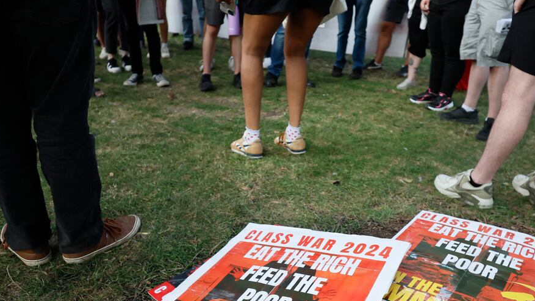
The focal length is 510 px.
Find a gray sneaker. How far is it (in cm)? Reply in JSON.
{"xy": [465, 190], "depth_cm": 174.9}
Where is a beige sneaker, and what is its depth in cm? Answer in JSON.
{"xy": [108, 237], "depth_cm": 141.2}
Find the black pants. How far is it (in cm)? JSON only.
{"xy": [19, 63], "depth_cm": 114.5}
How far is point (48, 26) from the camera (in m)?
1.078
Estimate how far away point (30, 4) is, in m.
1.052
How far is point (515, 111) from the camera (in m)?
1.560
